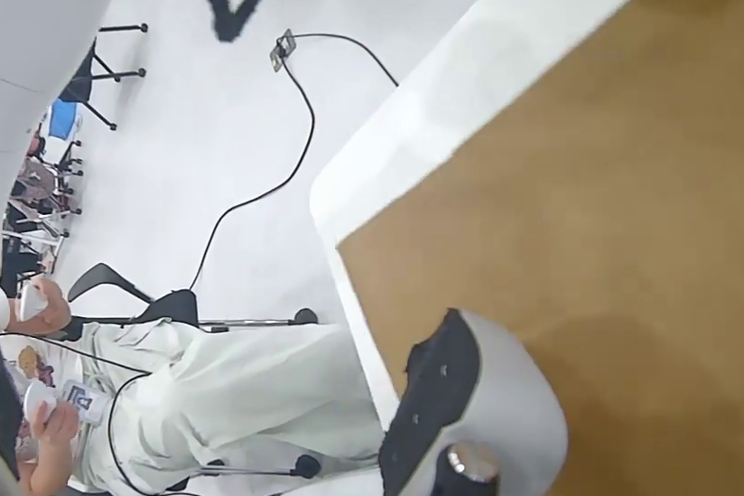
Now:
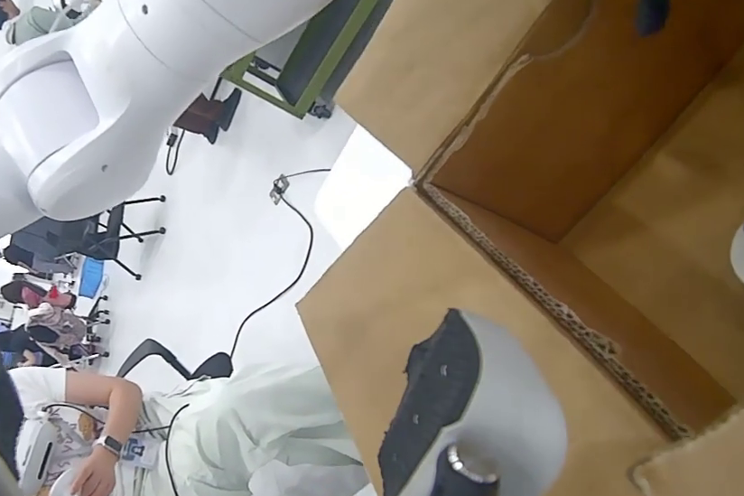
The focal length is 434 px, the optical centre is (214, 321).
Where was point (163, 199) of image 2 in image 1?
[145, 28]
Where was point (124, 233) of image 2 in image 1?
[97, 71]
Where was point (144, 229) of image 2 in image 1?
[121, 69]
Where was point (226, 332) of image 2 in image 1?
[203, 223]
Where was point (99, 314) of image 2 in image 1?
[71, 163]
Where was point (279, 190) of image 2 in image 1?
[282, 52]
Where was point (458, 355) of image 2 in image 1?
on the gripper
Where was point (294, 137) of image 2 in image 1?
out of view
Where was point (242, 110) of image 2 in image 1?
out of view
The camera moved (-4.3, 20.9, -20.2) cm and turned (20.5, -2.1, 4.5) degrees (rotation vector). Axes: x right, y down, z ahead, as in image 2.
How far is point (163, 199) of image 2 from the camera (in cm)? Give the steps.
Same point in image 1: (145, 28)
Lens distortion: too large to triangulate
Depth by eye ≈ 383.6 cm
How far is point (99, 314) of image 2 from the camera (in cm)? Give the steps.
Same point in image 1: (71, 163)
Lens distortion: small
Without the rotation = (71, 163) rotated by (-20.5, 2.1, -4.5) degrees = (91, 336)
Disparity in y = 336 - 314 = 22 px
Pixels from centre = 336 - 321 = 15 px
Depth = (focal length · move down - pixels from centre · move ahead) / disparity = (434 · 20.9 - 15 · (-20.2)) / 22 = (9070.6 - (-303)) / 22 = 9373.6 / 22 = 426.1 cm
